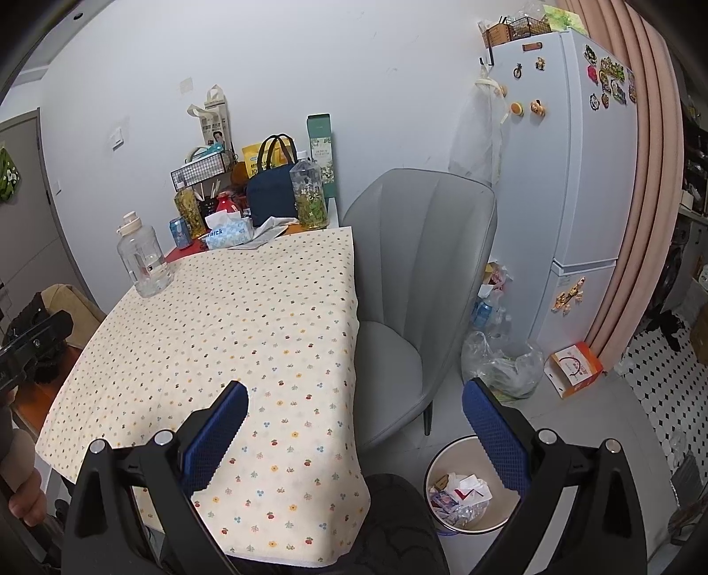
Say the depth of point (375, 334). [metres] about 0.815 m
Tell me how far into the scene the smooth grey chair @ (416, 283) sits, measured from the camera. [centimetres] about 69.3 cm
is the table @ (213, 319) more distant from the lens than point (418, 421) nope
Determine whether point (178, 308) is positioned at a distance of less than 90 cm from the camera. yep
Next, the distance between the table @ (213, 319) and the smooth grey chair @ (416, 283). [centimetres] about 49.2 cm
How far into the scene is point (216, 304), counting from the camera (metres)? about 0.499 m
